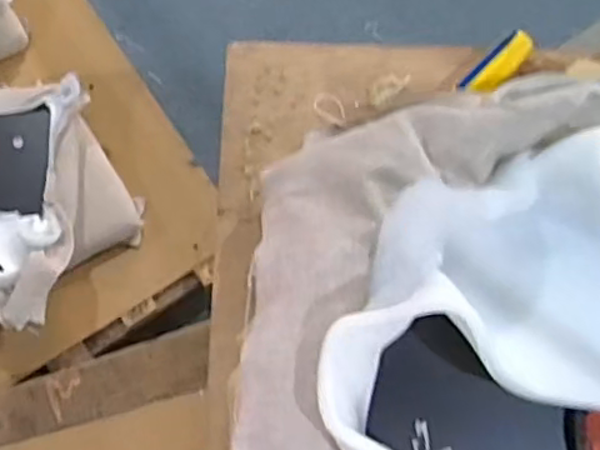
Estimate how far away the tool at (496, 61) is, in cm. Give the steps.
Edge pixels: (466, 92), (528, 33)
Actual size across the line of sight ~ 7.6 cm
Size in the image = sqrt((528 - 466)**2 + (92 - 33)**2) = 86 px
Focal length ~ 710 px
Distance from the camera = focal length * actual size / size in the image = 710 * 7.6 / 86 = 62.7 cm
